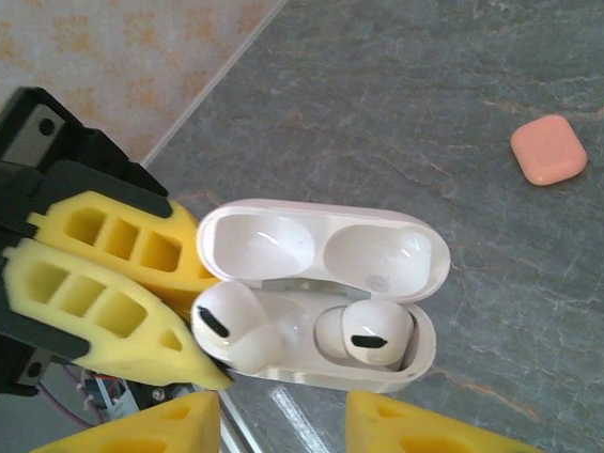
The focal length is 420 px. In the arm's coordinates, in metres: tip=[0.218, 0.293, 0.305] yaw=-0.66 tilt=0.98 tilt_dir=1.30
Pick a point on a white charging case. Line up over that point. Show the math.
White charging case: at (311, 259)
Going straight down, the gripper lands at: (465, 431)
Offset right in the image ≈ 0.010 m, after correcting for the viewing angle (in raw pixels, the point is left of the landing spot)
Offset up in the image ≈ 0.034 m
Image right, in the arm's axes = (cos(yaw), sin(yaw)) = (cos(-0.66), sin(-0.66)) = (0.790, -0.613)
Image up, in the arm's axes = (-sin(yaw), cos(yaw)) = (0.613, 0.790)
Move = offset right · image right + offset up · image up = 0.010 · (0.790, -0.613) + 0.034 · (0.613, 0.790) = (0.029, 0.021) m
New position = tip + move = (0.218, 0.293) + (0.029, 0.021) = (0.247, 0.314) m
Length of the move = √(0.029² + 0.021²) = 0.036 m
Lined up before moving (within 0.02 m)? 0.036 ≥ 0.02, so no
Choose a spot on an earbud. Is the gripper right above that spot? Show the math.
Earbud: at (370, 330)
Going straight down, the gripper lands at: (465, 431)
Offset right in the image ≈ 0.019 m, after correcting for the viewing angle (in raw pixels, the point is left of the landing spot)
Offset up in the image ≈ 0.018 m
Image right, in the arm's axes = (cos(yaw), sin(yaw)) = (cos(-0.66), sin(-0.66)) = (0.790, -0.613)
Image up, in the arm's axes = (-sin(yaw), cos(yaw)) = (0.613, 0.790)
Move = offset right · image right + offset up · image up = 0.019 · (0.790, -0.613) + 0.018 · (0.613, 0.790) = (0.026, 0.003) m
New position = tip + move = (0.218, 0.293) + (0.026, 0.003) = (0.244, 0.296) m
Length of the move = √(0.026² + 0.003²) = 0.026 m
Lined up (within 0.02 m)? 0.026 ≥ 0.02, so no
